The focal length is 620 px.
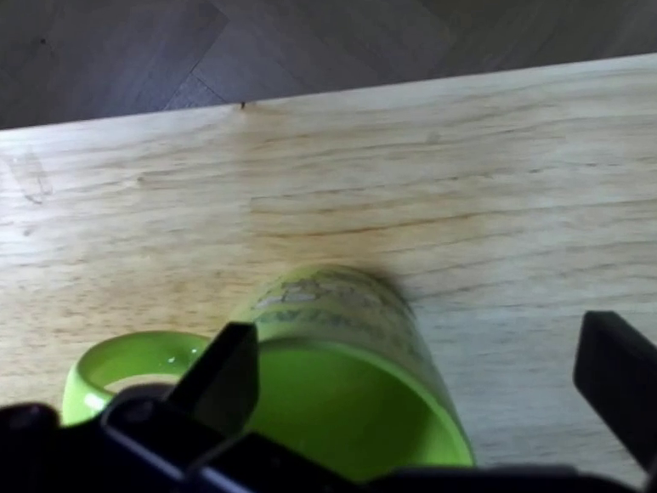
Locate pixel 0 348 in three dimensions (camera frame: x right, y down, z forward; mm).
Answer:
(-136, 42, 251)

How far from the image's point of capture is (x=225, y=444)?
0.10 m

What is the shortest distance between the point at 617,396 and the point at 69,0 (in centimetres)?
94.9

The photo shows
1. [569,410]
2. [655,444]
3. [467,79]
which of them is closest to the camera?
[655,444]

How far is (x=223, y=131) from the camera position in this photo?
0.769 feet

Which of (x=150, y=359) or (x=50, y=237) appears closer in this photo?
(x=150, y=359)

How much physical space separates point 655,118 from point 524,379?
107mm

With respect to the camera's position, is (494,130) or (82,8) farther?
(82,8)

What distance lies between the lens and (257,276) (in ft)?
0.80

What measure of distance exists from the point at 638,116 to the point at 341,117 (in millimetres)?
106

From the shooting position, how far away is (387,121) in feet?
0.76

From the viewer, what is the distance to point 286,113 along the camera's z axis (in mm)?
233

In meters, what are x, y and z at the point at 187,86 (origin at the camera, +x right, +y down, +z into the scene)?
(-0.207, -0.234, 0.905)

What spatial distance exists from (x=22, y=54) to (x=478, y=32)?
658mm

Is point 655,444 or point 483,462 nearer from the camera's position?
point 655,444

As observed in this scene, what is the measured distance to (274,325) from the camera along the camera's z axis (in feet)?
0.54

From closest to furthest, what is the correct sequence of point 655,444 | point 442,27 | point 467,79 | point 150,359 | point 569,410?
point 655,444 → point 150,359 → point 467,79 → point 569,410 → point 442,27

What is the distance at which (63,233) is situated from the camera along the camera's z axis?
242 mm

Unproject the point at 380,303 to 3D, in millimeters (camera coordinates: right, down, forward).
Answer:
(17, 18, 203)

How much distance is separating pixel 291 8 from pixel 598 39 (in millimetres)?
428

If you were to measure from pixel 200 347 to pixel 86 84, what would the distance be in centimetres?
80.7

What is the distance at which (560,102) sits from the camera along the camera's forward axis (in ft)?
0.75

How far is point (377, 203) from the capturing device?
0.779 ft
